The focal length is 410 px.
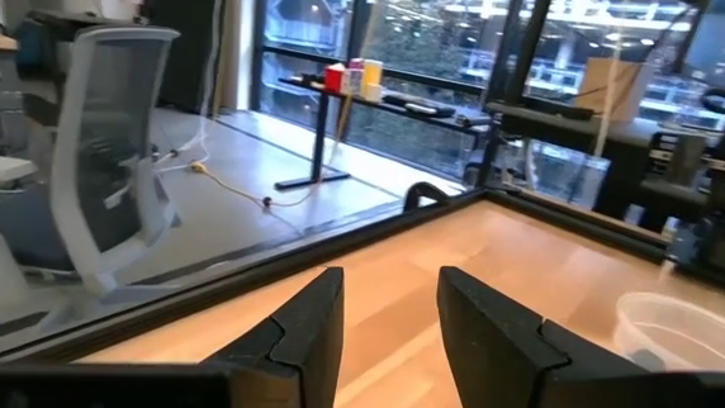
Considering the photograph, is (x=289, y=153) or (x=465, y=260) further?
(x=289, y=153)

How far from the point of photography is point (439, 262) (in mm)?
530

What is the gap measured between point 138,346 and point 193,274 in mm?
1397

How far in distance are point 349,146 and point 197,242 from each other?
2134mm

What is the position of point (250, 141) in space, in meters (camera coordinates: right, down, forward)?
(-0.930, -0.517, 3.387)

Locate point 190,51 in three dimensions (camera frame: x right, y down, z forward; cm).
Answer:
(-127.5, -113.1, 302.7)

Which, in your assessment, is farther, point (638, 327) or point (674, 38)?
point (674, 38)

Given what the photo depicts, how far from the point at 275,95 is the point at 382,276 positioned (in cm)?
364.3

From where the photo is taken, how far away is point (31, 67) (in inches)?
78.73

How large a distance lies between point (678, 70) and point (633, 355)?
0.71 meters

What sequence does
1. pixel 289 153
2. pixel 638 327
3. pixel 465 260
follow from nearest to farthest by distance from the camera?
1. pixel 638 327
2. pixel 465 260
3. pixel 289 153

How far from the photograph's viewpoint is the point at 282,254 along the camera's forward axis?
449 mm

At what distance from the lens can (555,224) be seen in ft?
2.40

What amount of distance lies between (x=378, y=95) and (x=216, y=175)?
116.4 cm

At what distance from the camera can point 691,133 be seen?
49.9cm

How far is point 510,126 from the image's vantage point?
1125 mm

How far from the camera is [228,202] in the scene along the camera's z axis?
2.29 m

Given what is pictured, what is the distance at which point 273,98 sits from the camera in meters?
3.86

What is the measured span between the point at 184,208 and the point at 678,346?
2.15 meters

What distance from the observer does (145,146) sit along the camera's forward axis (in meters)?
1.15

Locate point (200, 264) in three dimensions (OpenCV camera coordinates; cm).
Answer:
(-67.6, 25.2, 168.8)

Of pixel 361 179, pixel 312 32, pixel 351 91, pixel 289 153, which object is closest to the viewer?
pixel 351 91
